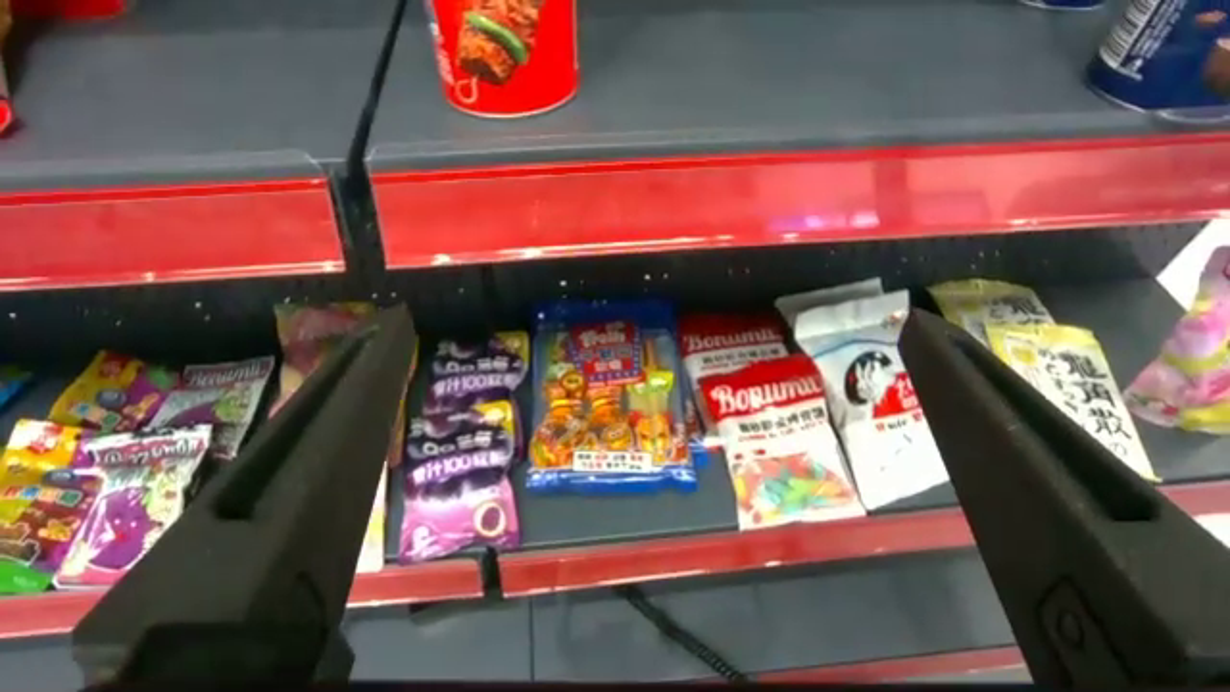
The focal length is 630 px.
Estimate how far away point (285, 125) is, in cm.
31.2
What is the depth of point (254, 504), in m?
0.079
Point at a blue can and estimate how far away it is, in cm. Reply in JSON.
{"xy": [1159, 68], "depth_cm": 31.3}
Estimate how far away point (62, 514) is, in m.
0.596
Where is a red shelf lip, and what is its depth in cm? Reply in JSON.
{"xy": [635, 204], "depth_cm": 31.3}
